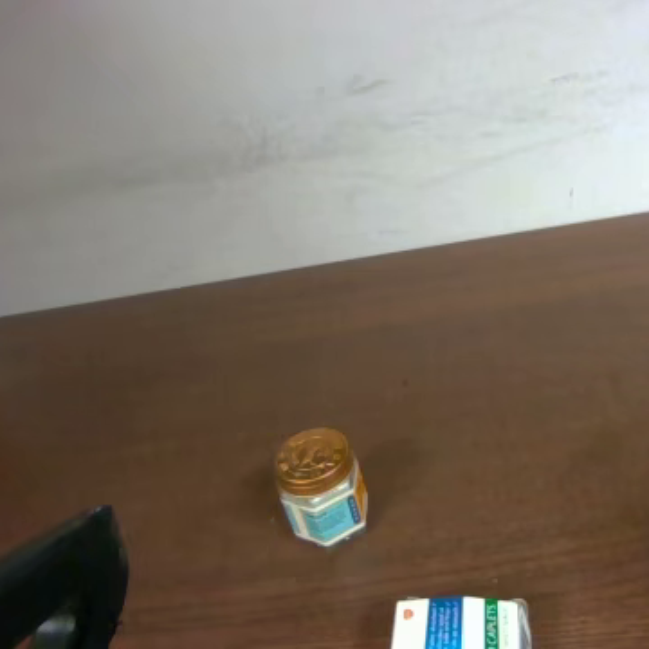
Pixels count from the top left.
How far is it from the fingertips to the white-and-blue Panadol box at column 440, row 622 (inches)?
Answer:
6.2 in
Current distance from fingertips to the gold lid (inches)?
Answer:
8.0 in
